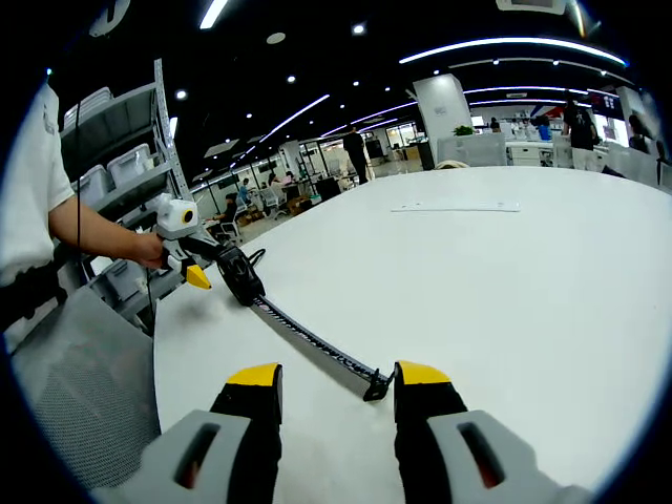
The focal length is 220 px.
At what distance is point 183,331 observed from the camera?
0.987 feet

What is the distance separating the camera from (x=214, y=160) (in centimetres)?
473.4

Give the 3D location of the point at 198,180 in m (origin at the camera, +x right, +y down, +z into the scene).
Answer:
(-3.686, -2.107, 4.741)

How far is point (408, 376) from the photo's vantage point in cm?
8.1

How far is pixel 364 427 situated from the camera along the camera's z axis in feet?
0.377

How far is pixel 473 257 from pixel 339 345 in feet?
0.628

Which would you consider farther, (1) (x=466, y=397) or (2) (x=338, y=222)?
(2) (x=338, y=222)

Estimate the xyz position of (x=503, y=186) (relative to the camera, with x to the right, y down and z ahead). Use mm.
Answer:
(433, -194, 445)

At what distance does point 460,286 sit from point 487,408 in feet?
0.452

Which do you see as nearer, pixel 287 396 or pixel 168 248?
pixel 287 396

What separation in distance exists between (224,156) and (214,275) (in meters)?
5.778

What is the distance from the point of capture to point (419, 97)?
12.848 feet

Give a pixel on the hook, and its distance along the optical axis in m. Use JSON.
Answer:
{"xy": [375, 390], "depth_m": 0.129}

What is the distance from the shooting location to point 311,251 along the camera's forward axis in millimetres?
438

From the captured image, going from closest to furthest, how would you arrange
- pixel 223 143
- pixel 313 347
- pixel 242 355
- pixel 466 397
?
pixel 466 397 → pixel 313 347 → pixel 242 355 → pixel 223 143

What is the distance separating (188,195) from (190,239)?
0.767 metres

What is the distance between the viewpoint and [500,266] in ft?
0.683

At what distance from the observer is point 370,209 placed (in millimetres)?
586
